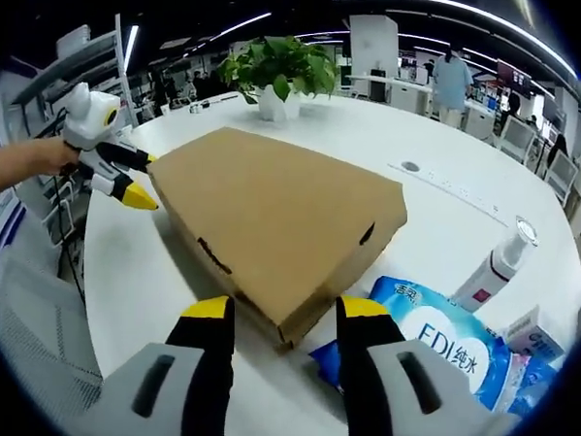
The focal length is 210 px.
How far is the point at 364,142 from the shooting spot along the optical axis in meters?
0.45

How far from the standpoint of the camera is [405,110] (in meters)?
2.28

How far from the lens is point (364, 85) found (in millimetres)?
3662

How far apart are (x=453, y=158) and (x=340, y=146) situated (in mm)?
314

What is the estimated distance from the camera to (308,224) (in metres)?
0.13

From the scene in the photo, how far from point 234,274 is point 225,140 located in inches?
8.35

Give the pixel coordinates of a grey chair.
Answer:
[21, 319]

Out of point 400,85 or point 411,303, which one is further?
point 400,85

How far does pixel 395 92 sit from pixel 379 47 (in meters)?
2.85

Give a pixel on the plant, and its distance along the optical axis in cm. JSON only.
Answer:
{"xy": [274, 66], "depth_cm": 44.6}

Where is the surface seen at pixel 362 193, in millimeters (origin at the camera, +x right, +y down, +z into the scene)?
(55, -18, 150)

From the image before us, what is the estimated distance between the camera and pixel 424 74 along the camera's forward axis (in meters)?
3.16

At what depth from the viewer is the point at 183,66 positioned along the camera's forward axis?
4240mm

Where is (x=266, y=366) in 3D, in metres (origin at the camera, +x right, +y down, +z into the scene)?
(-0.019, 0.128, 0.141)

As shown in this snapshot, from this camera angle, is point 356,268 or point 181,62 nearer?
point 356,268

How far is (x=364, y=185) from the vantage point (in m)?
0.16

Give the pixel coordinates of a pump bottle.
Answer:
(497, 261)

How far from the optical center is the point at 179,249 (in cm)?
24.3

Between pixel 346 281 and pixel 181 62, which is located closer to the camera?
pixel 346 281

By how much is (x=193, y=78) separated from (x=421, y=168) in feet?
21.19

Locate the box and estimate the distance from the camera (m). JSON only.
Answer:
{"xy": [274, 222], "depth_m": 0.135}
